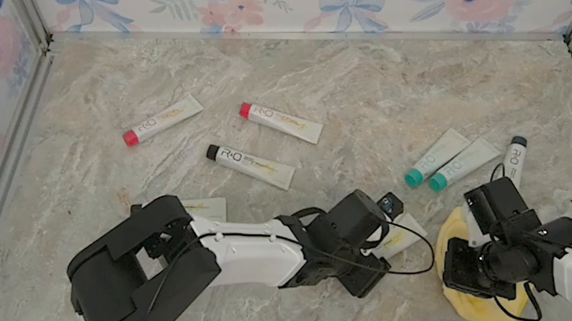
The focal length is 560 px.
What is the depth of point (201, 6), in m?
1.20
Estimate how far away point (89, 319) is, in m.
0.49
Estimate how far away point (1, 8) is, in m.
1.11
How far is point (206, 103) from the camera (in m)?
1.11
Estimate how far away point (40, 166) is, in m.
1.03
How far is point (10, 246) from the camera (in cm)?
92.9
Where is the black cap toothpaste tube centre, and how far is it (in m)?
(275, 173), 1.020 m
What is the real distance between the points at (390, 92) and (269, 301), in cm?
48.8
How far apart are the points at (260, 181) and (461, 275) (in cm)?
37.9
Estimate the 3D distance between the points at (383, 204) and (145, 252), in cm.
38.5
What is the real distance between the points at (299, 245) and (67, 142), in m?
0.59
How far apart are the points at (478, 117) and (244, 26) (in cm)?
53.2
